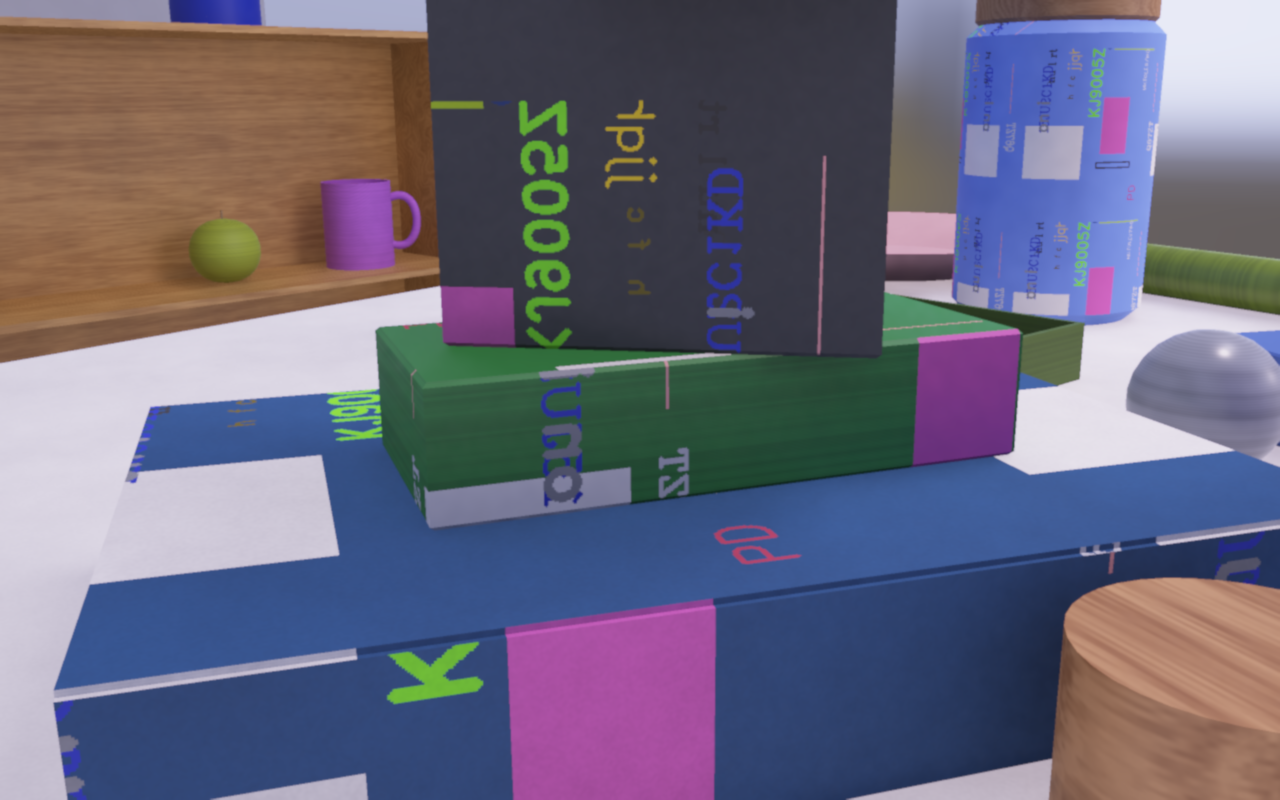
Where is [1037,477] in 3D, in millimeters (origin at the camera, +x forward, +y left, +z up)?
(212, -71, -14)

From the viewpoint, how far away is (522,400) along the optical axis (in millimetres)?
187

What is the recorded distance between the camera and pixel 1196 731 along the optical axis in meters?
0.136

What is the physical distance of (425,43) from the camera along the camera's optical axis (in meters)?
1.569

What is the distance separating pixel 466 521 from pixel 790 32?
92mm

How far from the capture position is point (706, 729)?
0.544ft

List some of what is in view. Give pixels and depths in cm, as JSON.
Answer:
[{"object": "ball", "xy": [1211, 389], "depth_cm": 30.0}]

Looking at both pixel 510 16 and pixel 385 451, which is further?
pixel 385 451

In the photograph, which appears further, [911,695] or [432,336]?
[432,336]

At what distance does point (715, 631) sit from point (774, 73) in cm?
8.7

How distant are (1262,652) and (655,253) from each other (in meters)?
0.106

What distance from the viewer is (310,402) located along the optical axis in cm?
26.7

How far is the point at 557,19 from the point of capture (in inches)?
7.48

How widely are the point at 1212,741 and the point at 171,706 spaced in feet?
0.400

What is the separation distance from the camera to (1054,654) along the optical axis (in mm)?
182

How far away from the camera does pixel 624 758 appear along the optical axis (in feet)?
0.535

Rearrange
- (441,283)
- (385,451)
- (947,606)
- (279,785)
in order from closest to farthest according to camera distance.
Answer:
(279,785), (947,606), (441,283), (385,451)

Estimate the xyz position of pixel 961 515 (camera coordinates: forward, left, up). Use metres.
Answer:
(0.193, -0.052, -0.019)
